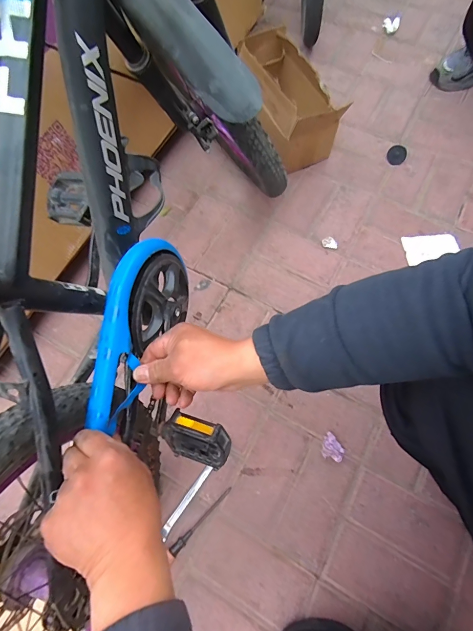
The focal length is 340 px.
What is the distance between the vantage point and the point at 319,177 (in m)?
0.911

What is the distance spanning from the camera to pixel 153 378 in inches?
15.43

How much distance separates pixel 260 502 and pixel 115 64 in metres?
0.749

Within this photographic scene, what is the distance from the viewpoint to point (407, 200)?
2.788 ft

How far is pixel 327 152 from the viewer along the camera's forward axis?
89.6cm

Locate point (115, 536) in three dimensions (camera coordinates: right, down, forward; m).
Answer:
(-0.098, 0.179, 0.276)

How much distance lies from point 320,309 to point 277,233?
523 millimetres

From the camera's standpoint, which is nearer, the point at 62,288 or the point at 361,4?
the point at 62,288

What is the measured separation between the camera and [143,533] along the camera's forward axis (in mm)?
282

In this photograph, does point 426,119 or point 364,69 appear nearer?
point 426,119

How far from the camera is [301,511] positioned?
61.3cm

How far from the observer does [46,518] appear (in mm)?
274

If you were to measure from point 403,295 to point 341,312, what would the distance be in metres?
0.055

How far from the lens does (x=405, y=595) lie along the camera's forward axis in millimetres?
564

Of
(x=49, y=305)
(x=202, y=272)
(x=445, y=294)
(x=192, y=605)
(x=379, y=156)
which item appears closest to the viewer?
(x=445, y=294)

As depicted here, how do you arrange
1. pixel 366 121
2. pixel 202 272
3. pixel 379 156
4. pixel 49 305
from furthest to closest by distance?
1. pixel 366 121
2. pixel 379 156
3. pixel 202 272
4. pixel 49 305

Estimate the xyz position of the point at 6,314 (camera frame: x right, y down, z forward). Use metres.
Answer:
(-0.194, -0.001, 0.288)

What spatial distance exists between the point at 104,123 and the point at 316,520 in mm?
681

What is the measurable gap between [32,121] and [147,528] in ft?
1.155

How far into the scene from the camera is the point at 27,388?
11.59 inches

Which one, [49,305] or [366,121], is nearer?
[49,305]

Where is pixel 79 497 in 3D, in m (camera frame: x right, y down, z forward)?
(-0.127, 0.147, 0.276)

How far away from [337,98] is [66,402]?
44.71 inches
